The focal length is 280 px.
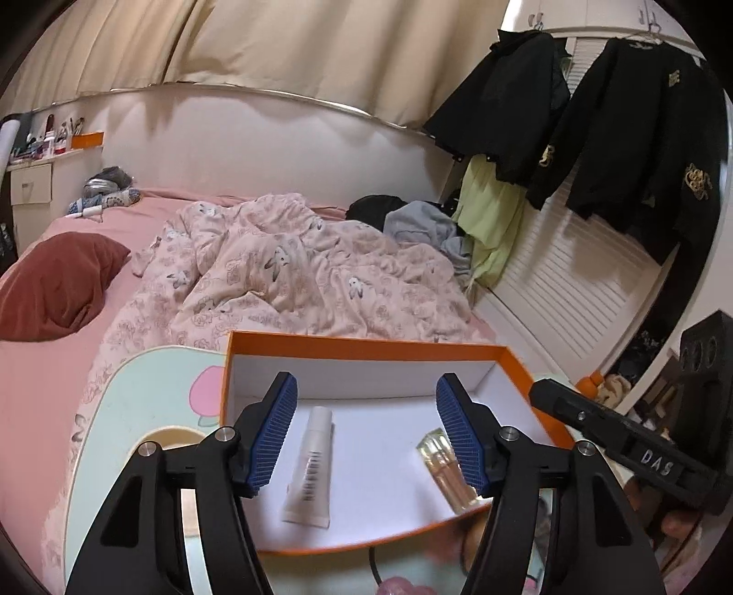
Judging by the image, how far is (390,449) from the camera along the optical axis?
7.65 inches

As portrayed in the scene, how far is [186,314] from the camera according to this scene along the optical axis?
15.89 inches

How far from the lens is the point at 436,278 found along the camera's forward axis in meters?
1.025

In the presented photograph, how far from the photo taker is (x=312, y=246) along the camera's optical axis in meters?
0.905

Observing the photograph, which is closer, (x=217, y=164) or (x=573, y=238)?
(x=573, y=238)

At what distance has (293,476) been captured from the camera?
6.03 inches

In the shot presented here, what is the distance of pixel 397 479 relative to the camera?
175 millimetres

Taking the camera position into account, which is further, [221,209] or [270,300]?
[221,209]

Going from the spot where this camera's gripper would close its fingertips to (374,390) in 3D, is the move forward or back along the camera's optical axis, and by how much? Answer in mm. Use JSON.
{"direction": "forward", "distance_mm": 90}

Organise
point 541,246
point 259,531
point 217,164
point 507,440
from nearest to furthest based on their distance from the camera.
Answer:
point 507,440 < point 259,531 < point 541,246 < point 217,164

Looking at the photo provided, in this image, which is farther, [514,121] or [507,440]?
[514,121]

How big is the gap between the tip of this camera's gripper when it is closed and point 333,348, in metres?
0.060

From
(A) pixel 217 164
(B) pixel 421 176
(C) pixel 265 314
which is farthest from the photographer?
(B) pixel 421 176

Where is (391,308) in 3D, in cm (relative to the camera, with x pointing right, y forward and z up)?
(6.7, 71.2, -0.3)

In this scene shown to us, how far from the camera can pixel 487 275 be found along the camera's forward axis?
3.353 feet

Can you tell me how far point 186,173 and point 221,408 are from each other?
136.8 cm

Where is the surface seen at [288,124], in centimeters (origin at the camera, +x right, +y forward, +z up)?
(-33.9, 104.0, 81.7)

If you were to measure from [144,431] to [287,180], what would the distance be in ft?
4.195

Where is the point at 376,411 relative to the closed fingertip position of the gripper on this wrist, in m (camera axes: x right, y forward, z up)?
(0.010, 0.089, -0.050)

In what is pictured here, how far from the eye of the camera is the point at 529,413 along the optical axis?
0.663ft

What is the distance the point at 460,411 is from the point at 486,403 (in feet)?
0.640

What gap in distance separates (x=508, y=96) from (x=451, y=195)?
0.691m

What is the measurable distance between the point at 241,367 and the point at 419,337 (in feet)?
1.855

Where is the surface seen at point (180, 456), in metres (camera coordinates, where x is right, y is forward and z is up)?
(-0.055, 0.062, -0.044)

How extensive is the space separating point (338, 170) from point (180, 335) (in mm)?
1115

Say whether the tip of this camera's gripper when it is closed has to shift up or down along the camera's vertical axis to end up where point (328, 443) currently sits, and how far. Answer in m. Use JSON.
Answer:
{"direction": "down", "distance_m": 0.060}

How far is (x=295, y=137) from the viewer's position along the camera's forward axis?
108.5 centimetres
